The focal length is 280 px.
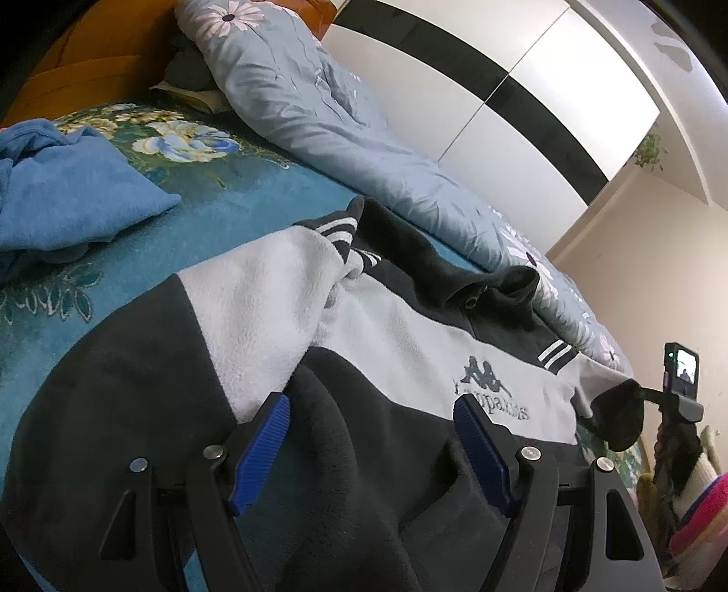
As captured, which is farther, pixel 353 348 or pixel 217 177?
pixel 217 177

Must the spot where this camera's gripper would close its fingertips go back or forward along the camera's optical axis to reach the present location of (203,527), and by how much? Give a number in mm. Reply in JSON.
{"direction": "back", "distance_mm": 88}

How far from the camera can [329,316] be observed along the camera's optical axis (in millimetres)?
234

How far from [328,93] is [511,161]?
1382mm

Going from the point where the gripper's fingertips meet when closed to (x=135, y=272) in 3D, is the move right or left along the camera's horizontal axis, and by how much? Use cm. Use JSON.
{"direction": "left", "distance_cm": 18.3}

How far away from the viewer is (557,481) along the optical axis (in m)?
0.06

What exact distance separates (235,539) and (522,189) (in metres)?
2.03

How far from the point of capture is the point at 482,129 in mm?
1335

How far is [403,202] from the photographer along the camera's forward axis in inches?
20.16

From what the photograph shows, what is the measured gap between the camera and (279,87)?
15.59 inches

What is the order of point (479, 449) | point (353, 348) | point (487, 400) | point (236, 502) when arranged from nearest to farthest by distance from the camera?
point (236, 502)
point (479, 449)
point (353, 348)
point (487, 400)

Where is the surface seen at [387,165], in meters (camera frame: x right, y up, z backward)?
(0.040, 0.328, -0.529)

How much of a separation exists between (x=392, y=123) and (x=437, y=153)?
0.34m

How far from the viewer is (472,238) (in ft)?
1.81

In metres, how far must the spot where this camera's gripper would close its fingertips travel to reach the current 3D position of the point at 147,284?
0.18

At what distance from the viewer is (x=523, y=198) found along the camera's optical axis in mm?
1557

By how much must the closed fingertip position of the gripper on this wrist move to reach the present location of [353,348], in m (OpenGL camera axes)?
(-0.012, 0.011, -0.100)

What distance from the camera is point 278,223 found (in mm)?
305

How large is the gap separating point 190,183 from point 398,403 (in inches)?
13.38

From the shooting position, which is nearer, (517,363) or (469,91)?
(517,363)

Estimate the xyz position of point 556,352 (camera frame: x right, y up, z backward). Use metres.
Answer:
(0.352, -0.061, -0.438)

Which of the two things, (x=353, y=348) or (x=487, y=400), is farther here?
(x=487, y=400)

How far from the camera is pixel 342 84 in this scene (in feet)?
2.09

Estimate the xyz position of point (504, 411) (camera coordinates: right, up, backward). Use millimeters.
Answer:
(157, -106, -284)

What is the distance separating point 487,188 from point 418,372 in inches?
69.41

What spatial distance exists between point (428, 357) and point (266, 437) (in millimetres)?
206

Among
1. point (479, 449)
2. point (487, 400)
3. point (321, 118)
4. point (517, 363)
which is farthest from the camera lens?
point (321, 118)
